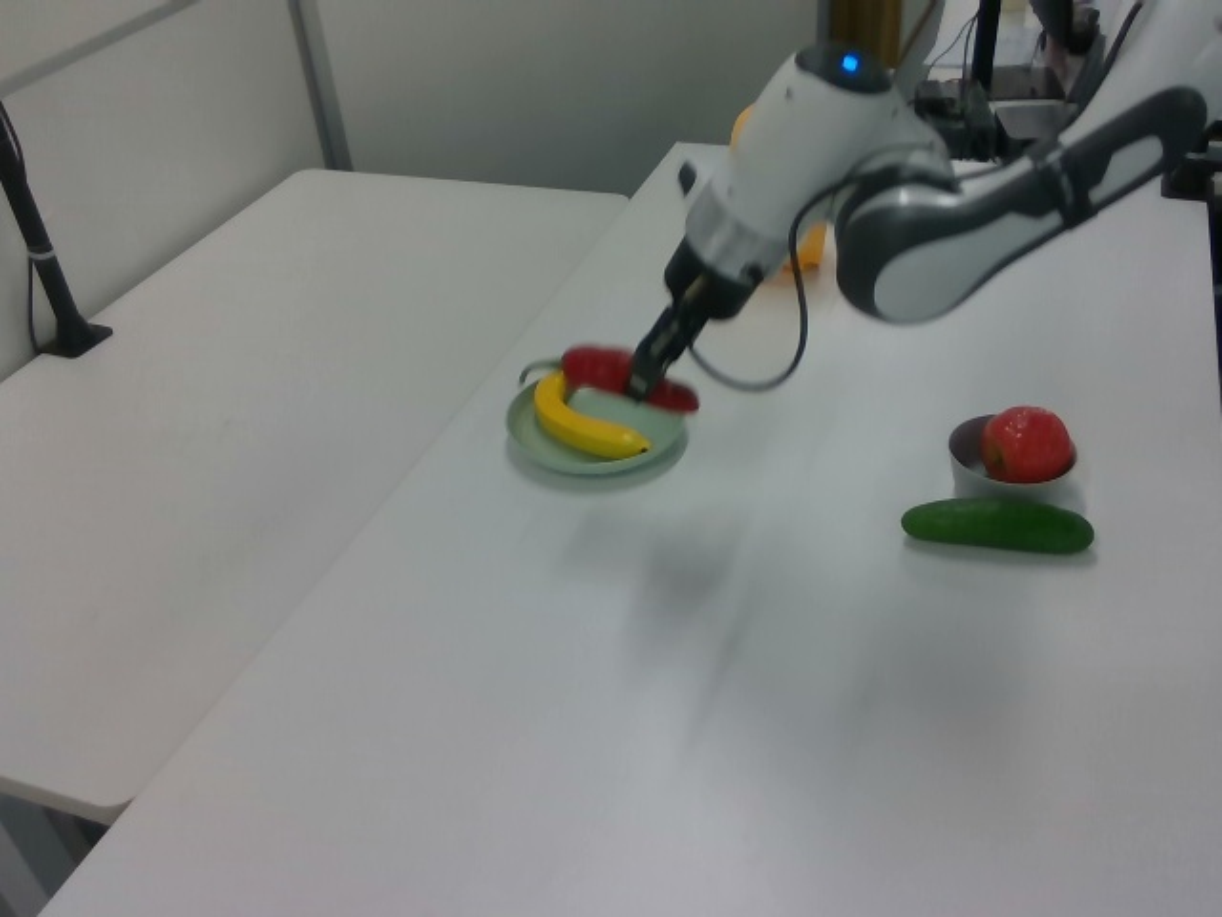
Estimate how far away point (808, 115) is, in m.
0.822
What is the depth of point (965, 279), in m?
0.821
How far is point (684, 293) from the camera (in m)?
0.956
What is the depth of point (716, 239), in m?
0.907
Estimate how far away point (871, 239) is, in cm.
81.7
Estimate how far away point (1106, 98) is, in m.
0.774
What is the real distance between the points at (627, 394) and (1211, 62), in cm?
51.8
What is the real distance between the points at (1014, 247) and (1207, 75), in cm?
15.8
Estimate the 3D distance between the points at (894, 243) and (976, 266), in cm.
6.2
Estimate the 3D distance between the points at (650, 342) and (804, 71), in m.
0.252
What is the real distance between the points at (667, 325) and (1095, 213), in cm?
34.0
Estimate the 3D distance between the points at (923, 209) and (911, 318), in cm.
7.8
